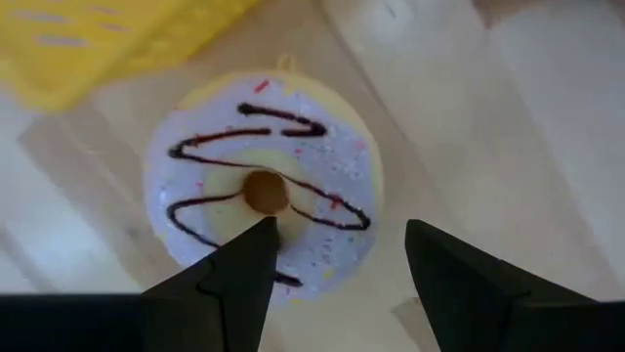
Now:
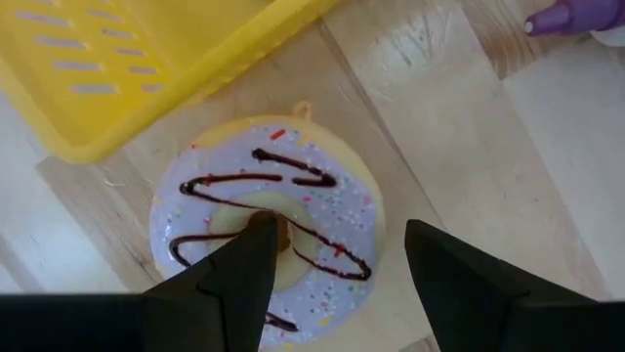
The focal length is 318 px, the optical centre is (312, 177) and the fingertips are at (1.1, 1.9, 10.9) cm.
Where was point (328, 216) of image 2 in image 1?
[322, 166]
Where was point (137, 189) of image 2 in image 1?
[123, 157]
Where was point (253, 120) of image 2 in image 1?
[235, 75]
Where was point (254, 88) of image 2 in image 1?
[235, 48]
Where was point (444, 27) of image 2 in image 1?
out of view
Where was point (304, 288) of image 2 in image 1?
[304, 243]
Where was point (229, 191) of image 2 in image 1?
[218, 150]
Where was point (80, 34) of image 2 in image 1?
out of view
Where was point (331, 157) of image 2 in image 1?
[319, 105]
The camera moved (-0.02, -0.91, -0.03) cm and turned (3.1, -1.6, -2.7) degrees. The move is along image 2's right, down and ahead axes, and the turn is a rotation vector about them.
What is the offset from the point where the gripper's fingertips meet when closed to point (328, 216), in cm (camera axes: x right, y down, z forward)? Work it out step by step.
Match in image 1: (322, 166)
Lens distortion: small
Corrected for the turn = (322, 166) rotated by (-3.1, 1.6, 2.7) degrees = (331, 184)
Disparity in y = 184 - 216 = -32 px
Pixels from centre = 184 - 177 = 7 px
Depth = (focal length * move down - pixels from centre * move ahead) / disparity = (318 * (-0.91) - 7 * (-0.03)) / (-32) = (-289.38 - (-0.21)) / (-32) = -289.17 / (-32) = 9.0 cm
Right of the camera = (x - centre x) * depth / focal length = (328 - 312) * 9.0 / 318 = 0.5 cm
Down from the camera = (y - centre y) * depth / focal length = (216 - 177) * 9.0 / 318 = 1.1 cm
Offset = (right, down, depth) - fingertips = (0.5, 1.1, 9.0) - (1.1, 1.9, 10.9) = (-0.6, -0.8, -1.9) cm
Between the fingers? maybe
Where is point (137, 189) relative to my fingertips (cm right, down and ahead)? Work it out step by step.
Match in image 1: (123, 157)
Lens distortion: small
Corrected for the turn = (123, 157) rotated by (-3.1, 1.6, 2.7) degrees = (136, 166)
Disparity in y = 166 - 189 = -23 px
Pixels from centre = 166 - 177 = -11 px
Depth = (focal length * move down - pixels from centre * move ahead) / disparity = (318 * (-0.91) - (-11) * (-0.03)) / (-23) = (-289.38 - 0.33) / (-23) = -289.71 / (-23) = 12.6 cm
Right of the camera = (x - centre x) * depth / focal length = (137 - 312) * 12.6 / 318 = -6.9 cm
Down from the camera = (y - centre y) * depth / focal length = (189 - 177) * 12.6 / 318 = 0.5 cm
Offset = (right, down, depth) - fingertips = (-6.9, 0.5, 12.6) - (1.1, 1.9, 10.9) = (-8.0, -1.4, 1.7) cm
Between the fingers? no
